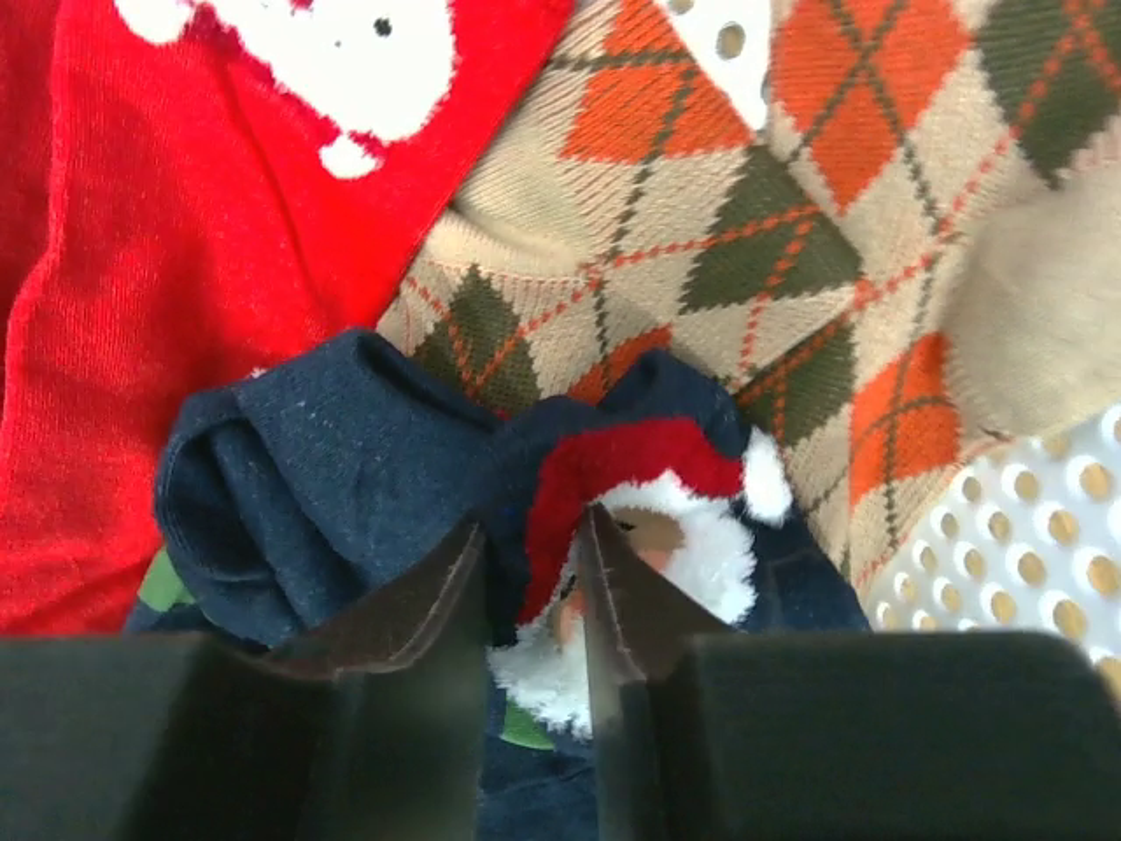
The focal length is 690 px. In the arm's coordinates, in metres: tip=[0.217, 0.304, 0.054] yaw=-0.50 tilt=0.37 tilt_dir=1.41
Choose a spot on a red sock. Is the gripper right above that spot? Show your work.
Red sock: pixel (212, 246)
Going straight down, the gripper lands at: (537, 515)
Gap right in the image ~ -0.071 m
Gap up in the image ~ 0.052 m
Image right, in the arm's axes = (cos(yaw), sin(yaw)) = (cos(-0.50), sin(-0.50)) = (0.878, -0.479)
Image up, in the arm's axes = (-sin(yaw), cos(yaw)) = (0.479, 0.878)
Move = gap right * image right + gap up * image up = -0.071 * (0.878, -0.479) + 0.052 * (0.479, 0.878) = (-0.037, 0.080) m
New position = tip + move = (0.217, 0.304) + (-0.037, 0.080) = (0.180, 0.384) m
Length of the move = sqrt((-0.037)**2 + 0.080**2) = 0.088 m
Lined up (within 0.02 m)? 0.088 >= 0.02, so no
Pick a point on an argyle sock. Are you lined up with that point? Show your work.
Argyle sock: pixel (627, 223)
Going straight down, the gripper lands at: (537, 515)
Gap right in the image ~ 0.017 m
Gap up in the image ~ 0.058 m
Image right, in the arm's axes = (cos(yaw), sin(yaw)) = (cos(-0.50), sin(-0.50)) = (0.878, -0.479)
Image up, in the arm's axes = (-sin(yaw), cos(yaw)) = (0.479, 0.878)
Move = gap right * image right + gap up * image up = 0.017 * (0.878, -0.479) + 0.058 * (0.479, 0.878) = (0.043, 0.043) m
New position = tip + move = (0.217, 0.304) + (0.043, 0.043) = (0.260, 0.347) m
Length of the move = sqrt(0.043**2 + 0.043**2) = 0.061 m
Lined up (within 0.02 m)? 0.061 >= 0.02, so no
